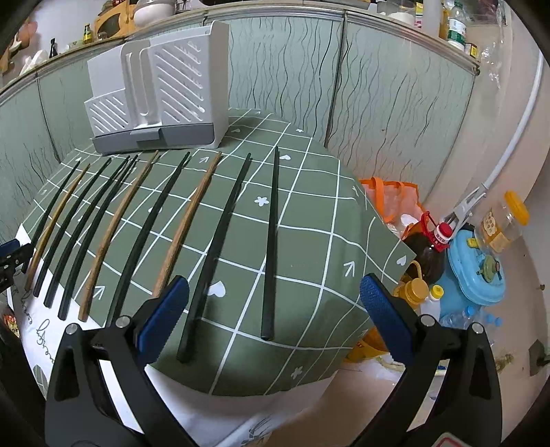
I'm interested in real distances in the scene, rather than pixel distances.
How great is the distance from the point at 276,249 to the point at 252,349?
0.08 meters

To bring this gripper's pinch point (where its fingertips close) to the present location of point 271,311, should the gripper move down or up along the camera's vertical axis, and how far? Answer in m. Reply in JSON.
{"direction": "down", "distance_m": 0.025}

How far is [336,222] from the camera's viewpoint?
0.613ft

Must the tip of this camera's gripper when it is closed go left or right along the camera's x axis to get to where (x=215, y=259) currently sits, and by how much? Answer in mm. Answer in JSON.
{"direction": "left", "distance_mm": 46}

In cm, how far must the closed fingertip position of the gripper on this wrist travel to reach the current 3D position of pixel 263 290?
2.3

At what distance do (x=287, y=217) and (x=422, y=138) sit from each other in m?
0.62

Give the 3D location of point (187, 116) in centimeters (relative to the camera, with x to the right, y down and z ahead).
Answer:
(-11.3, -13.8, 24.0)

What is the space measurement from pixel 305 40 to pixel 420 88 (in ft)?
1.19

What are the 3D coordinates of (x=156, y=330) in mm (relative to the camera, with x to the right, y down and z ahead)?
(-48, 46, 69)

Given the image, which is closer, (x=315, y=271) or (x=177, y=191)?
(x=315, y=271)

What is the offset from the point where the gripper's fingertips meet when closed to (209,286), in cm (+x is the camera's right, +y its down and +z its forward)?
(-4.7, 1.2, 1.4)

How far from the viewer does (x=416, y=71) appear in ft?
1.25

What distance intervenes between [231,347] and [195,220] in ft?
0.38

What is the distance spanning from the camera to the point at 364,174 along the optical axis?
0.68 m

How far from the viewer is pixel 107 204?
0.621 ft

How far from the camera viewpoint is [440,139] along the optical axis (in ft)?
1.60

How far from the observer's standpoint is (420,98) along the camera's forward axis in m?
0.43

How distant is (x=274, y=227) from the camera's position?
184 mm

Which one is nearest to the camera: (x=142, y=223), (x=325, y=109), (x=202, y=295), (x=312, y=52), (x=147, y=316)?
(x=147, y=316)

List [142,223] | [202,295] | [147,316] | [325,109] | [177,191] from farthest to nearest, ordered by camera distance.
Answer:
[325,109] → [177,191] → [142,223] → [202,295] → [147,316]

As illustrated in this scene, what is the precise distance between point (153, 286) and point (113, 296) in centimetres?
3.9

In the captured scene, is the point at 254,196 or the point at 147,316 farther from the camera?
the point at 254,196

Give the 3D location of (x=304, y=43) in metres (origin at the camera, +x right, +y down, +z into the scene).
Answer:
(0.092, -0.507, 0.447)

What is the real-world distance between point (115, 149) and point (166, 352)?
12.61 inches

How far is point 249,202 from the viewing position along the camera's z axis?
0.676 ft

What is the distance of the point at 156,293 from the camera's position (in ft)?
0.42
